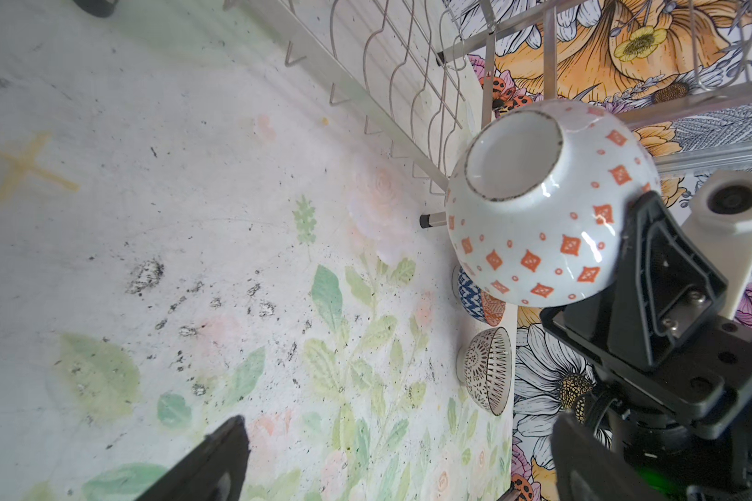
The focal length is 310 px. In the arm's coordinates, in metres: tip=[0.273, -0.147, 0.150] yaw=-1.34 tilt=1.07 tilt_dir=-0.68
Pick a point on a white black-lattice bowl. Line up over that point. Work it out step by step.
White black-lattice bowl: at (484, 359)
Going straight down, the gripper lands at: (189, 373)
Gap right in the image: about 0.323 m
Gap up in the image: about -0.040 m, ignoring height (the point only appears above the landing spot because of the viewpoint)
Image right, in the arm's axes = (cos(yaw), sin(yaw)) = (cos(-1.34), sin(-1.34)) = (0.229, -0.973)
Image up, in the arm's axes = (-sin(yaw), cos(yaw)) = (0.973, 0.229)
Move = gap right * image right + gap up * image up = 0.323 * (0.229, -0.973) + (-0.040) * (0.973, 0.229) = (0.035, -0.323) m
Target = tip + move = (0.273, -0.147) + (0.035, -0.323) = (0.308, -0.470) m
Distance to move = sqrt(0.035^2 + (-0.323)^2) = 0.325 m
Lined up already (within 0.02 m)? 0.325 >= 0.02, so no
